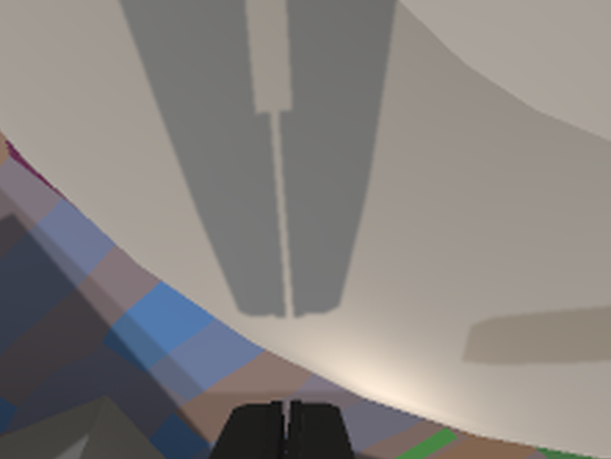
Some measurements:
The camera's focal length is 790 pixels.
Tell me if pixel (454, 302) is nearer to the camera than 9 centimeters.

nope

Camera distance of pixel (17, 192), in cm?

about 13 centimeters

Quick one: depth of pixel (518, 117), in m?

about 0.11 meters

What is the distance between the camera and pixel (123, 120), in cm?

about 11 centimeters

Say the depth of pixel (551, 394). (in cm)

about 13 centimeters

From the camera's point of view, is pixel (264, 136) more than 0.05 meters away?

yep

